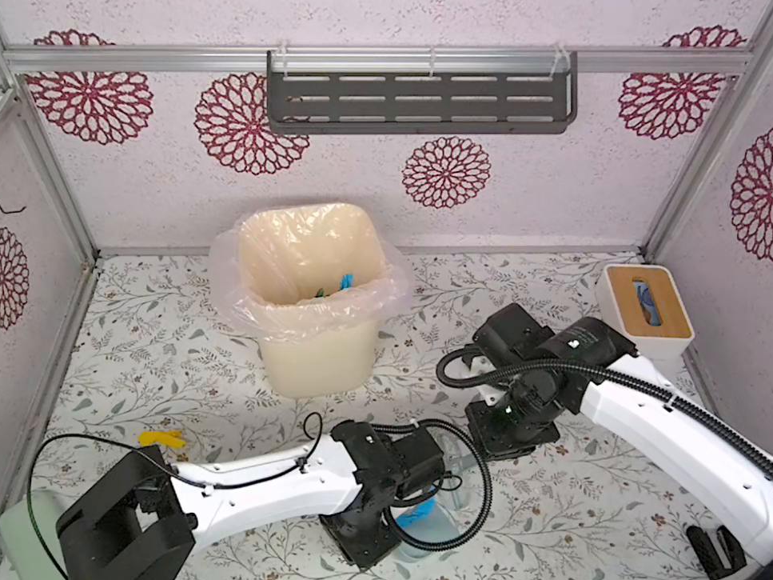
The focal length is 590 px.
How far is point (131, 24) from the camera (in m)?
0.910
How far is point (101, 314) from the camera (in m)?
1.132
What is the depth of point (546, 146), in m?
1.102
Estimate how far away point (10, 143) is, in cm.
102.1
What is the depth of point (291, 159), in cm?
111.3
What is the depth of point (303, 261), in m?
0.956
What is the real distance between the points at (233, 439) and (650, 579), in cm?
64.7
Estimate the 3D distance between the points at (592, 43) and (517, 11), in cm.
14.2
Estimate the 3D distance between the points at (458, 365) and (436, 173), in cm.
37.3
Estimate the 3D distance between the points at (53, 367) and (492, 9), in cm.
97.6
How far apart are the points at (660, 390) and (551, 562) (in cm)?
44.9
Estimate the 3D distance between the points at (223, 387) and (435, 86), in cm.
61.2
